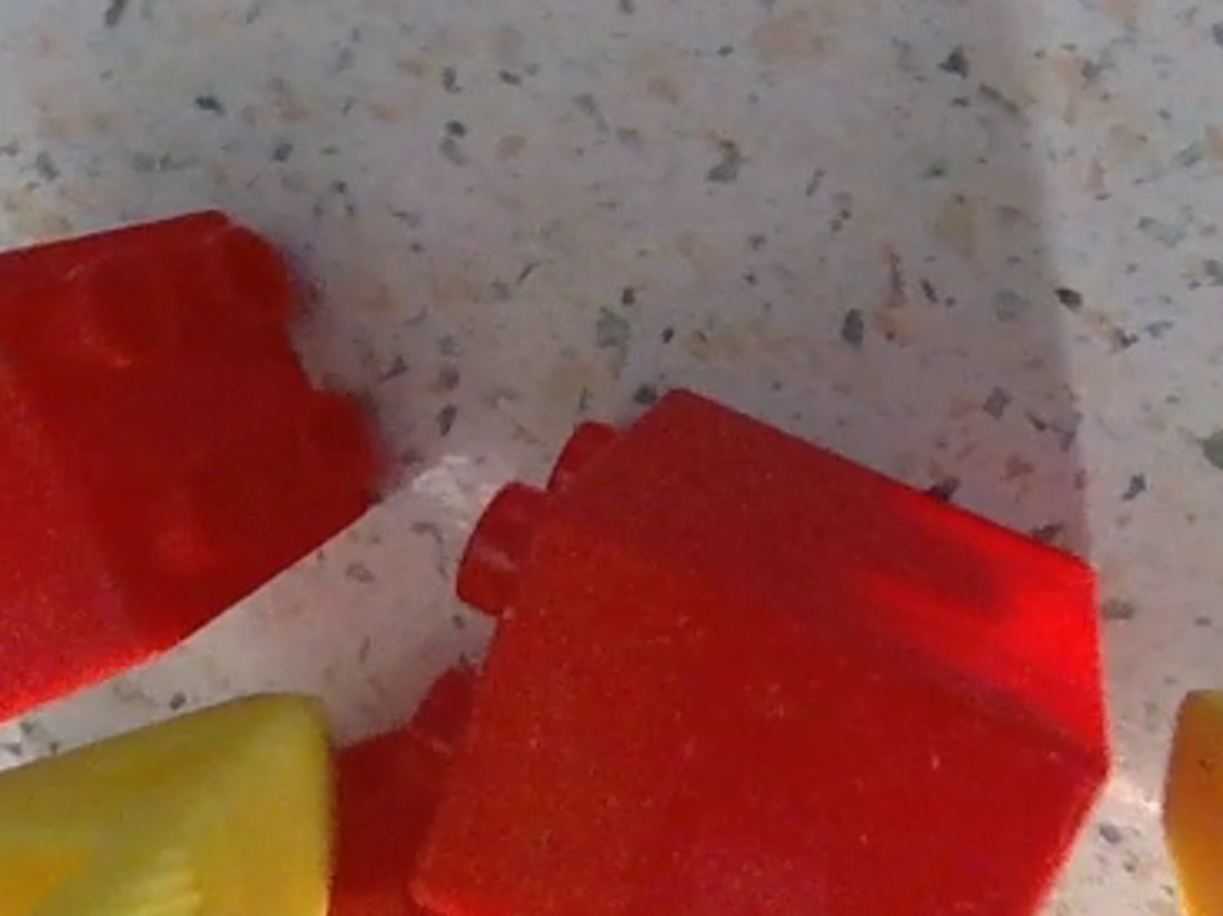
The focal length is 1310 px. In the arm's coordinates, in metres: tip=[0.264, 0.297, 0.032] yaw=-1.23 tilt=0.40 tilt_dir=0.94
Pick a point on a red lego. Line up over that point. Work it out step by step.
Red lego: pixel (78, 438)
Where the gripper would land: (750, 760)
Error right in the image: about -0.048 m
Error up in the image: about 0.023 m
Image right, in the arm's axes = (cos(yaw), sin(yaw)) = (cos(-1.23), sin(-1.23)) = (0.334, -0.942)
Image up, in the arm's axes = (-sin(yaw), cos(yaw)) = (0.942, 0.334)
Move = error right * image right + error up * image up = -0.048 * (0.334, -0.942) + 0.023 * (0.942, 0.334) = (0.006, 0.053) m
Goal = tip + move = (0.264, 0.297) + (0.006, 0.053) = (0.270, 0.350) m
Distance to move = sqrt(0.006^2 + 0.053^2) = 0.053 m
Lined up before the move (within 0.02 m)? 0.053 >= 0.02, so no
